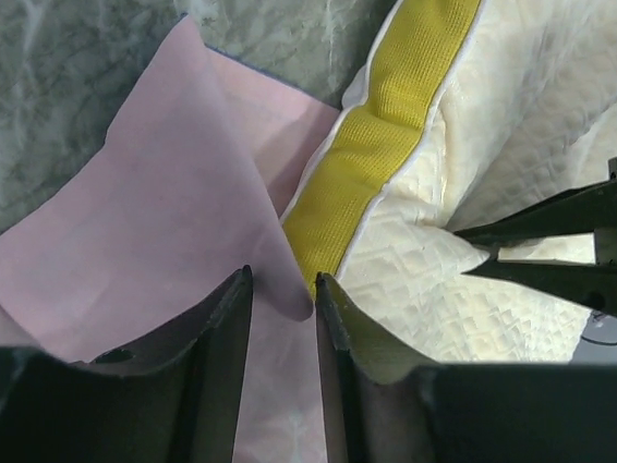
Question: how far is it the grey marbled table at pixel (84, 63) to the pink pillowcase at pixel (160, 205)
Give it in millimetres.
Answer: 56 mm

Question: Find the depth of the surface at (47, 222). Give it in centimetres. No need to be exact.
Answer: 15 cm

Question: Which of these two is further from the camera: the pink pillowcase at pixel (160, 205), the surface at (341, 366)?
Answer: The pink pillowcase at pixel (160, 205)

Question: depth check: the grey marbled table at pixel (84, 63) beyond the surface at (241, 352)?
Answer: Yes

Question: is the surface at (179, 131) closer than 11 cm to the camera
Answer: No

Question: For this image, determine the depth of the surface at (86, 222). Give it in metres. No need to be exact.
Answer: 0.16 m

